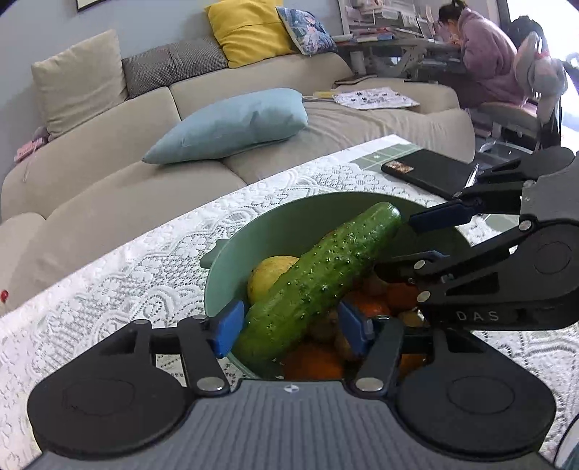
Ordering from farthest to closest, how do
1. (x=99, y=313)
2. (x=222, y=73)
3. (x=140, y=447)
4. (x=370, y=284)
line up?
(x=222, y=73) → (x=99, y=313) → (x=370, y=284) → (x=140, y=447)

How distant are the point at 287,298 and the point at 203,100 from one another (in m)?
1.145

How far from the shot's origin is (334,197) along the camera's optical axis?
253 mm

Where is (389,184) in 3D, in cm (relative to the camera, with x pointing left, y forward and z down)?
(-16.2, 41.7, -9.3)

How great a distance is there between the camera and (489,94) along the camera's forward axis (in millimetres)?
959

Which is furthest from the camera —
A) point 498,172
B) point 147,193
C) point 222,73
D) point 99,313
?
point 222,73

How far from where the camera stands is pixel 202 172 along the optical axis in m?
0.614

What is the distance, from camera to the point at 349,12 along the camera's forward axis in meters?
1.245

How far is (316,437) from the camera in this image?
0.133 ft

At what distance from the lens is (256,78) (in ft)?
3.580

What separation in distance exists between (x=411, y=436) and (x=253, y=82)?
51.93 inches

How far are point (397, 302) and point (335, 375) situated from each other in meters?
0.079

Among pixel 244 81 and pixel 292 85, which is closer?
pixel 244 81

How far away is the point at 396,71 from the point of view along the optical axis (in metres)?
1.258

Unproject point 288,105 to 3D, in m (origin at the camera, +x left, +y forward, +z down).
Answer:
(0.007, 0.624, -0.344)

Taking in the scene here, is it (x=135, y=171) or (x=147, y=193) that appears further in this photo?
(x=135, y=171)

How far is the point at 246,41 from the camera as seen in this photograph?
1.017 meters

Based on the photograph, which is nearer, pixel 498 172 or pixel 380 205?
pixel 498 172

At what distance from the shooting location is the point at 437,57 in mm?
1172

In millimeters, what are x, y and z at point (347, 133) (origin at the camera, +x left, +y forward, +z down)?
(-154, 680, -293)

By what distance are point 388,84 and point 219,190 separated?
0.989 metres

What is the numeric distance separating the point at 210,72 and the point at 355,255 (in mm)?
1222

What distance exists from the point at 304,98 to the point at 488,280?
48.88 inches
